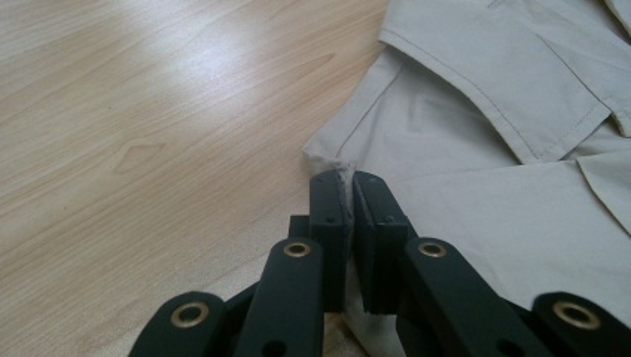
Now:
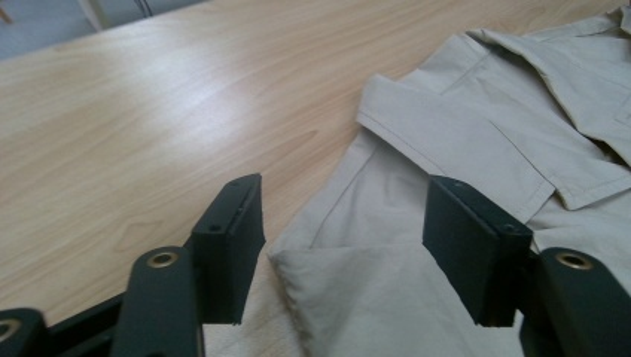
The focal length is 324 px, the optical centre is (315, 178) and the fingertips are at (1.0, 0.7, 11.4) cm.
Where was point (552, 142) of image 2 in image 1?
[610, 62]
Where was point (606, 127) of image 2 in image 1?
out of view
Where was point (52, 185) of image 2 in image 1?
[50, 107]
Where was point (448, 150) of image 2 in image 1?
[486, 66]
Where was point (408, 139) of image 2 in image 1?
[439, 54]
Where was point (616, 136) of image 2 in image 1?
out of view
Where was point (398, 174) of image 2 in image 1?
[426, 96]
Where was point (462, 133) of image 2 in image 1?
[503, 47]
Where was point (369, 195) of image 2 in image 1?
[391, 120]
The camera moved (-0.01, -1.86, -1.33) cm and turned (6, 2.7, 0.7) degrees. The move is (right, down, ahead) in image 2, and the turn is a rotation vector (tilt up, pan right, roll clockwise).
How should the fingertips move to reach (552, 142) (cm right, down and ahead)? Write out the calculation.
Match in image 1: (610, 62)
Lens distortion: small
Corrected for the turn = (610, 62) rotated by (-6, -2.7, -0.7) degrees = (574, 100)
Shift in y = 100 - 142 = -42 px
Pixels from centre = 100 - 178 = -78 px
Depth = (focal length · move down - pixels from centre · move ahead) / shift = (324 · (-1.86) - (-78) · (-1.33)) / (-42) = (-602.64 - 103.74) / (-42) = -706.38 / (-42) = 16.8 cm
Right of the camera = (x - centre x) · depth / focal length = (552 - 315) · 16.8 / 324 = 12.3 cm
Down from the camera = (y - centre y) · depth / focal length = (142 - 178) · 16.8 / 324 = -1.9 cm
Offset = (right, down, depth) - fingertips = (12.3, -1.9, 16.8) - (1.0, 0.7, 11.4) = (11.3, -2.6, 5.4) cm
Between the fingers? no
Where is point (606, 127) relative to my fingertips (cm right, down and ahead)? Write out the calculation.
Match in image 1: out of view, so can't triangulate
Depth by eye ≈ 17.8 cm
Right of the camera ≈ 16.2 cm
Down from the camera ≈ -2.9 cm
Offset = (right, down, depth) - fingertips = (16.2, -2.9, 17.8) - (1.0, 0.7, 11.4) = (15.2, -3.6, 6.4) cm
Between the fingers? no
